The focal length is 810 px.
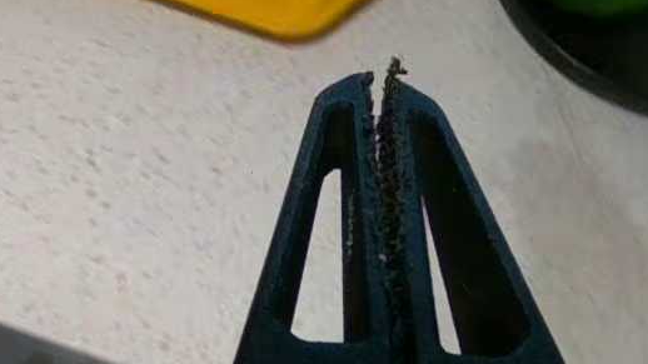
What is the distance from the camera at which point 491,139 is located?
1.248 feet

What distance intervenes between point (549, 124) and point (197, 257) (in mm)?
180

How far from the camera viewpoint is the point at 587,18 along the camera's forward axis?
403 millimetres

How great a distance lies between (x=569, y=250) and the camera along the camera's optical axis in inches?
14.27

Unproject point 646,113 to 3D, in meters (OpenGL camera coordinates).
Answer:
(0.158, 0.034, -0.398)

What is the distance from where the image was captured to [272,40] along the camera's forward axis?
0.39 meters

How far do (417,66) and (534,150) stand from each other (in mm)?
69

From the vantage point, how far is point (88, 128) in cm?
35.6

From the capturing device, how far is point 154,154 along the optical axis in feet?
1.17

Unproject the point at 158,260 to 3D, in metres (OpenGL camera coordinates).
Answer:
(-0.071, -0.033, -0.336)

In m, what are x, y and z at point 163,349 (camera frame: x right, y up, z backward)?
(-0.065, -0.067, -0.322)

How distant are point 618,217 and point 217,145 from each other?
0.19m

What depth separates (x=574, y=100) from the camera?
396mm

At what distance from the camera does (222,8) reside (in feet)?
1.24

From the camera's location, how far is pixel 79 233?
337 millimetres
